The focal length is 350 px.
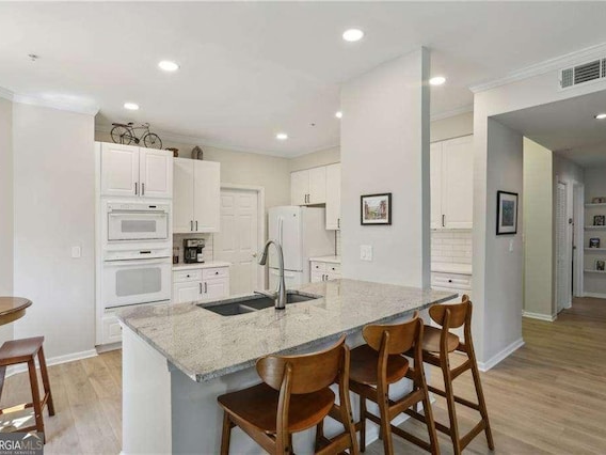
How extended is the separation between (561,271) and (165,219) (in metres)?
5.88

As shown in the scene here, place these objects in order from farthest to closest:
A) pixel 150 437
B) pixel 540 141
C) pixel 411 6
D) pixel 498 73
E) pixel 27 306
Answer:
1. pixel 540 141
2. pixel 498 73
3. pixel 27 306
4. pixel 411 6
5. pixel 150 437

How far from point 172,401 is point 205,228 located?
149 inches

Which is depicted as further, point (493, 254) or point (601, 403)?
point (493, 254)

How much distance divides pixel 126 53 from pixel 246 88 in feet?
3.40

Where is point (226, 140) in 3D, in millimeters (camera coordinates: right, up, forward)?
(-1140, 1306, 5359)

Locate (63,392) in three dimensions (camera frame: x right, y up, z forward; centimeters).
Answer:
(-200, -138, 304)

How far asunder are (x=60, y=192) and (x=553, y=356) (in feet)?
17.8

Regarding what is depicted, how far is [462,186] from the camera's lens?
12.8 feet

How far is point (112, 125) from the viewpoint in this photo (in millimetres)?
4518

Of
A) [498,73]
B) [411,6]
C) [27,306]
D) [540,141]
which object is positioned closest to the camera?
[411,6]

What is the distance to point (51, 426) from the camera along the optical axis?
8.28 ft

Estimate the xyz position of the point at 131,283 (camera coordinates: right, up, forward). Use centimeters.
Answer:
(-195, -64, 411)

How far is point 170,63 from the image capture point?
113 inches

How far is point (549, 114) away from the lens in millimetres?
3157

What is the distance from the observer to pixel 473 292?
3394 mm

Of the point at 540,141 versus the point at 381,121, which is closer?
the point at 381,121

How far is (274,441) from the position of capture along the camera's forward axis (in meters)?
1.30

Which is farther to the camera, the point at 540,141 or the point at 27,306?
the point at 540,141

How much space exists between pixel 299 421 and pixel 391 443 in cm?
63

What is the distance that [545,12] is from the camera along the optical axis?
2127mm

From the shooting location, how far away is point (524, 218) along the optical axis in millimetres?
5129

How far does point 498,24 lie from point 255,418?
2.68 meters
